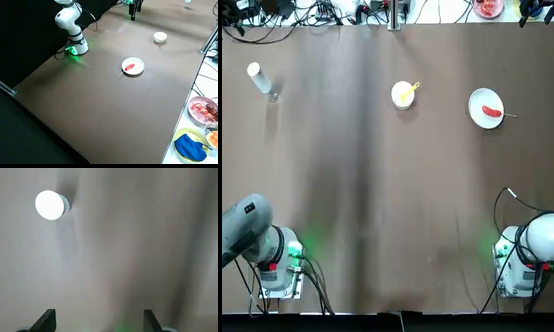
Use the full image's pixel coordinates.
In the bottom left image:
- How much up-down offset separates the oil pot seen at (50, 204) from the TCP's approach line in the tool frame? Answer in cm. No need to be exact.
- up by 15 centimetres
- Determine the left-right offset of the oil pot seen at (50, 204) from the fingertips. Answer in cm. No need to be exact.
- left by 12 centimetres
- What advance is still needed to bring the fingertips level with the oil pot seen at (50, 204)? Answer in cm. No need to be exact.
- 18 centimetres
